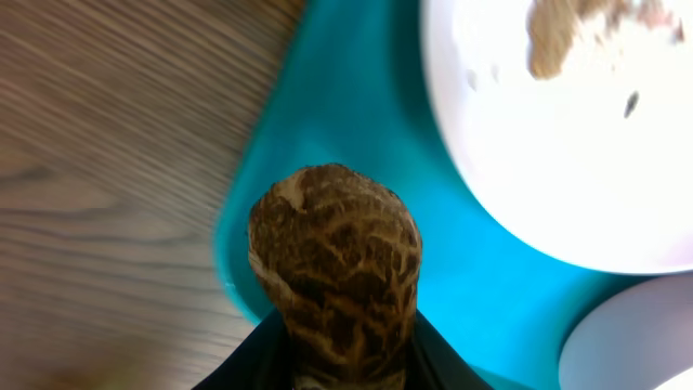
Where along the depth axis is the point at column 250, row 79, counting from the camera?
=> About 125 millimetres from the camera.
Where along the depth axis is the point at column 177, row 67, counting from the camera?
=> About 122 millimetres from the camera.
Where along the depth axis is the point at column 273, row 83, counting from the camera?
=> About 126 millimetres from the camera.
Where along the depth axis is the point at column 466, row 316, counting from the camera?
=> About 172 millimetres from the camera.
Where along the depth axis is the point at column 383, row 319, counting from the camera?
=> About 72 millimetres from the camera.
